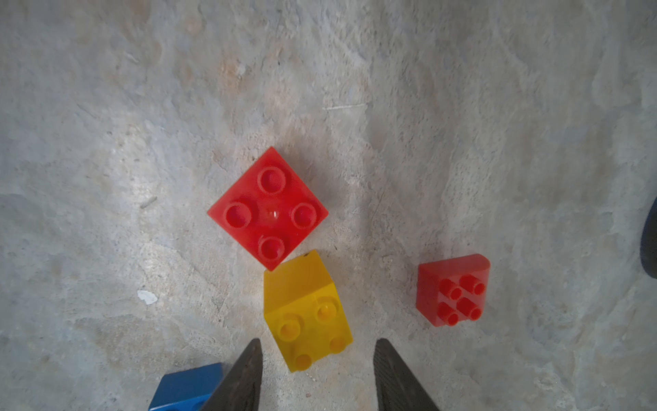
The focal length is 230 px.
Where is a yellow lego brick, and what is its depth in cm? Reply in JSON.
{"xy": [304, 314], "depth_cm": 10.3}
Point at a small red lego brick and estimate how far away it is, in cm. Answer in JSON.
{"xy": [268, 210], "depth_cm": 8.6}
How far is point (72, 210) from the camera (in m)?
0.103
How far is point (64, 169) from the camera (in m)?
0.099
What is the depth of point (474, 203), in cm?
15.0
